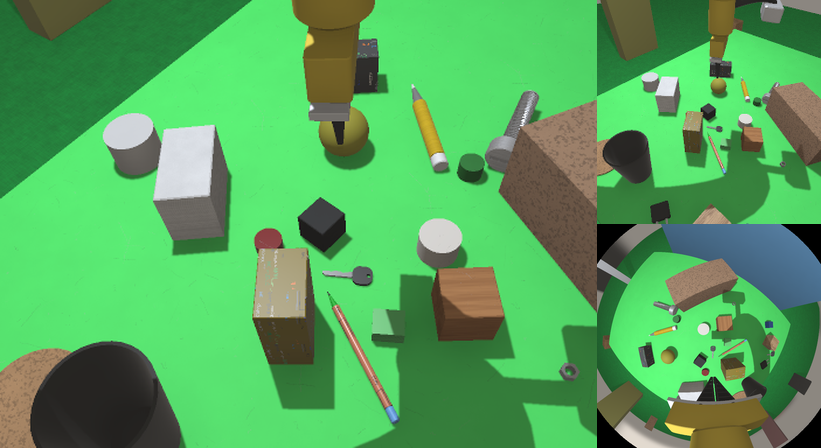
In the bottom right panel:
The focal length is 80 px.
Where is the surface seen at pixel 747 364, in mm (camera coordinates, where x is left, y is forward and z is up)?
(-172, 322, -126)

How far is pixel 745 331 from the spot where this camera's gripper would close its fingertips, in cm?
24.4

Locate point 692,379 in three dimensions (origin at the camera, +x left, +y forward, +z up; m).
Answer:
(0.070, 0.317, -0.188)

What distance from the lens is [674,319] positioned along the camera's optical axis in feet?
0.92

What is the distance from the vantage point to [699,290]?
0.670 feet

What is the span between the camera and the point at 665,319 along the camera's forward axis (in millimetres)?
299

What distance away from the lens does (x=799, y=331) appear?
1214 millimetres

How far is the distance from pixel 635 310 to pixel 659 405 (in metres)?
2.15

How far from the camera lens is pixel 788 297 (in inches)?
11.88

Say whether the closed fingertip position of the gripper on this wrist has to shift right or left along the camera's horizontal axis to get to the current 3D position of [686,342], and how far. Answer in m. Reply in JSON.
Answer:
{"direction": "left", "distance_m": 0.094}

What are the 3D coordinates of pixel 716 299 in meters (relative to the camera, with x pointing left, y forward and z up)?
(-0.030, 0.301, 0.141)

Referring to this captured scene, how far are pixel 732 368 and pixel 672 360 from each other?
205 mm

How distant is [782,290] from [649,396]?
2612mm

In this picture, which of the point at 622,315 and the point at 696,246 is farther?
the point at 696,246

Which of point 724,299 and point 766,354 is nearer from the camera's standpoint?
point 724,299

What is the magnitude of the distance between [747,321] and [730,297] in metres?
0.12

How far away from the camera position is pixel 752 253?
218 mm

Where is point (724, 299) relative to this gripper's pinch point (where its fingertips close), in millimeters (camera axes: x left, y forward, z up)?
(-55, 164, 219)

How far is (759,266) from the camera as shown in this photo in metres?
0.27

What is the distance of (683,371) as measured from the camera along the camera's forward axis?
314 mm

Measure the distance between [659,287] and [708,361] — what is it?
0.40 m

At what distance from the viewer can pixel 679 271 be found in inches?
11.28

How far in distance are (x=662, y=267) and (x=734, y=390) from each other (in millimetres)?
728
